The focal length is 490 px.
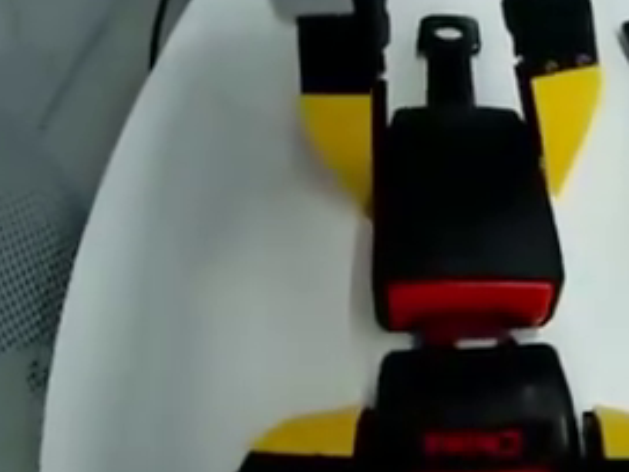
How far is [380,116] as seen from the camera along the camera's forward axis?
14.2 centimetres

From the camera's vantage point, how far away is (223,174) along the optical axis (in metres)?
0.189

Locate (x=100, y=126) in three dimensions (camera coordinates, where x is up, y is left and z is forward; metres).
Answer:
(0.053, 0.116, 0.238)

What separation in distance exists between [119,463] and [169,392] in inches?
1.25

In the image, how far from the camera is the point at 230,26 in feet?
0.796

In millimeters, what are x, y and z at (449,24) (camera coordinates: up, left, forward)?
(97, -58, 202)

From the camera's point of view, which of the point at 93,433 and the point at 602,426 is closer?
the point at 602,426

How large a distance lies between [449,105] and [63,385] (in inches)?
6.69

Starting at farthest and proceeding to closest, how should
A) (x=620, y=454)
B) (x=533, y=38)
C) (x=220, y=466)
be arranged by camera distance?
(x=220, y=466) → (x=533, y=38) → (x=620, y=454)

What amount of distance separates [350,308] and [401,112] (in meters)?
0.066

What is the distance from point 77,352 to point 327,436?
0.371ft

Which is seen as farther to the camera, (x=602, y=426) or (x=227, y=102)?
(x=227, y=102)

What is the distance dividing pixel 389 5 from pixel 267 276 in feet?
0.498

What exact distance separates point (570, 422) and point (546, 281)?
3.6 cm

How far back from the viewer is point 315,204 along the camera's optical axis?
0.563 feet

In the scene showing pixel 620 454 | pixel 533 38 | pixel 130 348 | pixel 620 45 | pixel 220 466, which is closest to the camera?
pixel 620 454

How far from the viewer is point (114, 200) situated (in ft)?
0.641

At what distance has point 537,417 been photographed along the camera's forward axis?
0.098 metres

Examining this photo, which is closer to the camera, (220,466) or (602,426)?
(602,426)

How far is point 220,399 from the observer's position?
0.472 ft

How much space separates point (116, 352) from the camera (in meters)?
0.160

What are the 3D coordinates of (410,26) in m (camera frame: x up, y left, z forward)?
(0.099, -0.042, 0.214)

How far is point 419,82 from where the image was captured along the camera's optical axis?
0.632 ft
